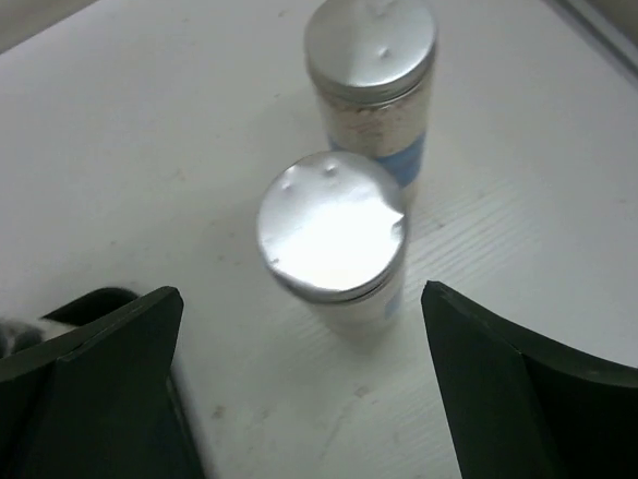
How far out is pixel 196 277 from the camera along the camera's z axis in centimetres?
32.3

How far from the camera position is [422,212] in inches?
12.27

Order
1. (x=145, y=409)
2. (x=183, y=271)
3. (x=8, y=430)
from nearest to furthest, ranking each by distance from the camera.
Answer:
(x=8, y=430) → (x=145, y=409) → (x=183, y=271)

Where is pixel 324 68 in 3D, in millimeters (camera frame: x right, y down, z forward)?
(2, -73, 183)

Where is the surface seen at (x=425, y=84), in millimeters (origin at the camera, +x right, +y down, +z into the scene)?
(48, -70, 193)

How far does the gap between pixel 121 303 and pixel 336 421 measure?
17.2 centimetres

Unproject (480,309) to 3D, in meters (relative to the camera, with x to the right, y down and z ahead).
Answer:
(0.042, 0.018, 0.113)

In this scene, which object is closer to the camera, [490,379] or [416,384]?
[490,379]

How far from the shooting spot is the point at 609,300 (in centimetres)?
27.3

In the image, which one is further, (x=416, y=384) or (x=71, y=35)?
(x=71, y=35)

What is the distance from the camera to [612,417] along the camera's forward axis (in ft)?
0.177

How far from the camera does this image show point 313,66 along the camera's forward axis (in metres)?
0.185

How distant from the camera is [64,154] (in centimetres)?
38.1

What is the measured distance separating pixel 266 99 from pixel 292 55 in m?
0.050

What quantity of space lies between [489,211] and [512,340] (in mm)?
232

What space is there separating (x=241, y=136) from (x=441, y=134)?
161mm

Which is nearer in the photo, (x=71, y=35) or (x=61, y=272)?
(x=61, y=272)

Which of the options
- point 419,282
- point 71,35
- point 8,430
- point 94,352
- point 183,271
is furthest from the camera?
point 71,35

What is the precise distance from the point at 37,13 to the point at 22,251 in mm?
270

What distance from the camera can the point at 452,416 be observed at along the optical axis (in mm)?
119

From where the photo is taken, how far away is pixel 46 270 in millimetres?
346

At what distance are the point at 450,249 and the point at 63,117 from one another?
1.201 ft

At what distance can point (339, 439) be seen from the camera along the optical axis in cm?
27.2
